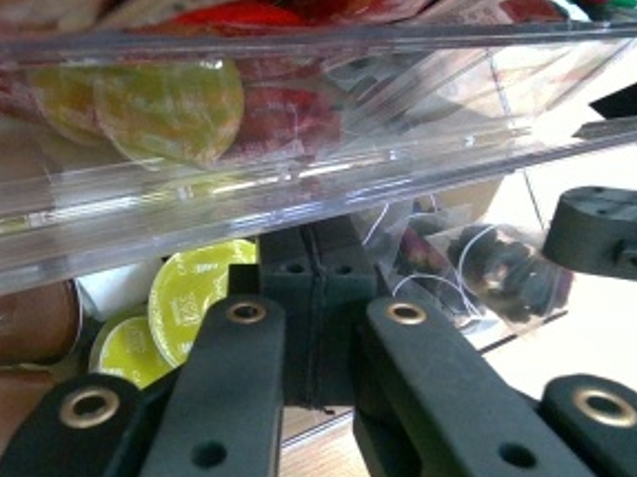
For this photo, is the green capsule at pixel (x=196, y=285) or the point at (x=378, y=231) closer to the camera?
green capsule at pixel (x=196, y=285)
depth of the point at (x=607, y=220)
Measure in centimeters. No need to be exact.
15
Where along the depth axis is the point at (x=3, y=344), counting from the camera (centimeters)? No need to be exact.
14
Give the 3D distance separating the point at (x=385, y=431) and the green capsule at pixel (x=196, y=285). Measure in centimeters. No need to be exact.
10
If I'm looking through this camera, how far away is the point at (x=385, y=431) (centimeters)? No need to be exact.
7
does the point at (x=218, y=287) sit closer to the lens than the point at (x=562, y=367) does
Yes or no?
Yes.
